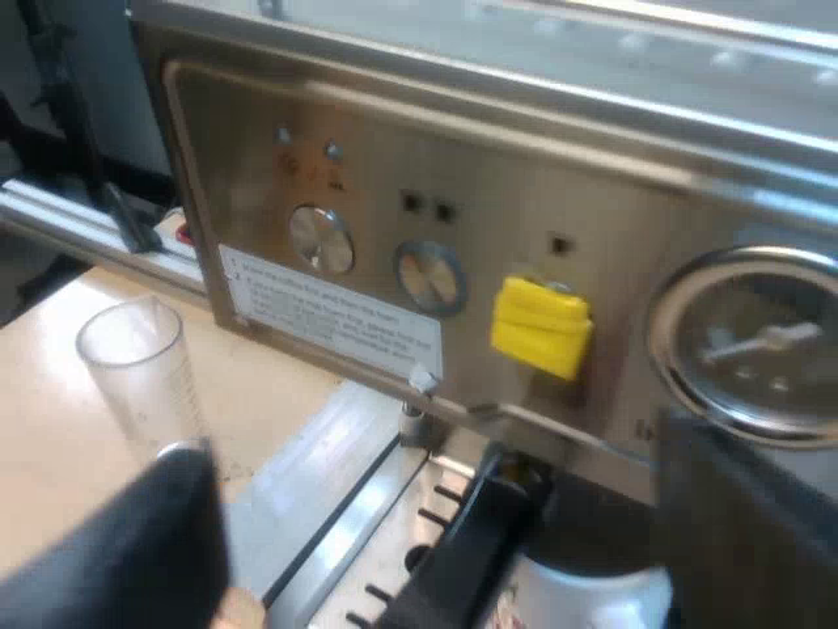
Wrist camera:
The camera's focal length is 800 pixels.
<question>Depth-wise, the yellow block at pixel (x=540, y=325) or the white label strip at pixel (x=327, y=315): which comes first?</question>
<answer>The yellow block is closest.</answer>
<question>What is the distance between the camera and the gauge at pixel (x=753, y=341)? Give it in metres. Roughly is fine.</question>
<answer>Maybe 0.15 m.</answer>
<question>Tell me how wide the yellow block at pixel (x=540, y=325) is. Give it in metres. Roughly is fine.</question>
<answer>About 0.02 m across.</answer>
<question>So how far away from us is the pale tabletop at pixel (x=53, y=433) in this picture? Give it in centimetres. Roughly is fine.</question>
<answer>Somewhere near 51 cm.</answer>
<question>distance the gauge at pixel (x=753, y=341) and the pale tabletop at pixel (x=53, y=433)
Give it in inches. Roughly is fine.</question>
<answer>About 19 in apart.</answer>
